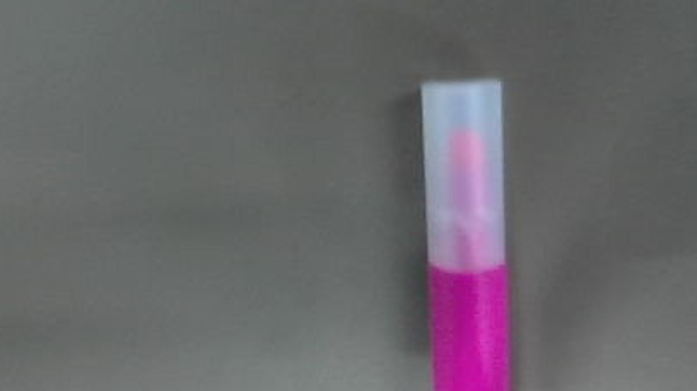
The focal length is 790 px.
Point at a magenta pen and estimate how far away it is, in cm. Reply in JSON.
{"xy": [462, 110], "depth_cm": 15.3}
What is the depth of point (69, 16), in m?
0.172
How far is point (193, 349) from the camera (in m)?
0.181
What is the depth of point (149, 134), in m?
0.173
